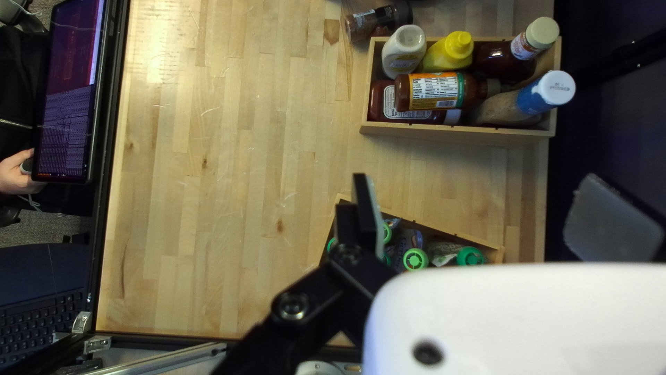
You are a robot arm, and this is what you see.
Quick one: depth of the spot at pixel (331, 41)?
Around 65.4 cm.
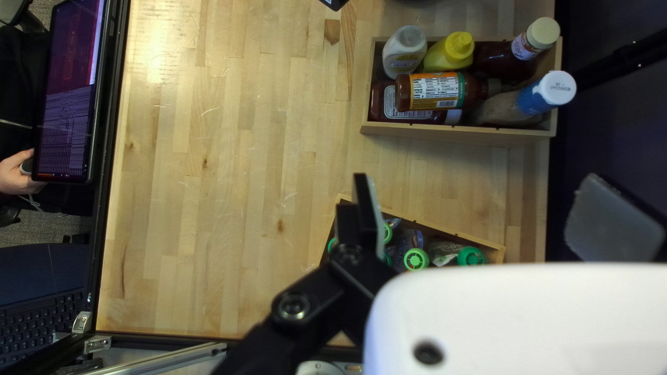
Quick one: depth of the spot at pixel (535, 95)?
Around 44.6 cm.
